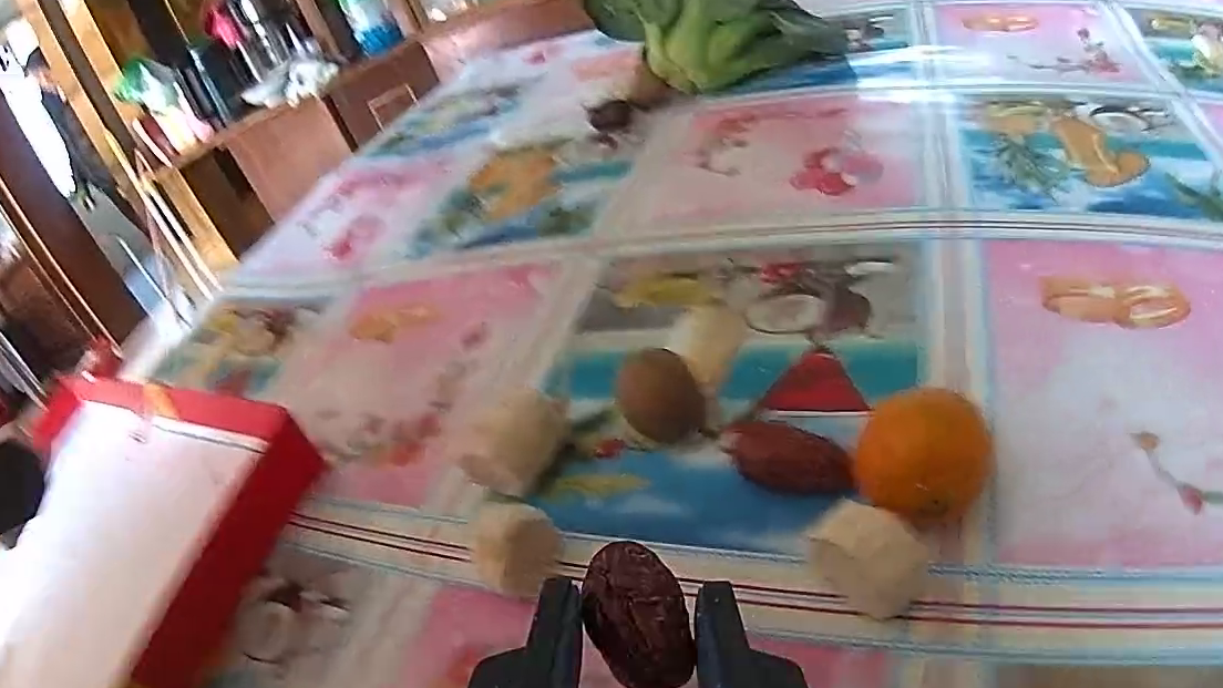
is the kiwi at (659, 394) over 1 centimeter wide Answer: yes
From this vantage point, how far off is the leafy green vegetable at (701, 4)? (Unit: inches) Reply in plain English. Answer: The leafy green vegetable at (701, 4) has a depth from the camera of 12.9 inches.
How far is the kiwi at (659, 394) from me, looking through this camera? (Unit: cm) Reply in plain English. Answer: From the lens, the kiwi at (659, 394) is about 17.8 centimeters away.
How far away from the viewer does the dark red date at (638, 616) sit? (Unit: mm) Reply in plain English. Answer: From the viewpoint of this photo, the dark red date at (638, 616) is 113 millimeters away.
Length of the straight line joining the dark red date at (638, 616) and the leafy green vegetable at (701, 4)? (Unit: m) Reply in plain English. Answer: The distance from the dark red date at (638, 616) to the leafy green vegetable at (701, 4) is 0.344 meters.
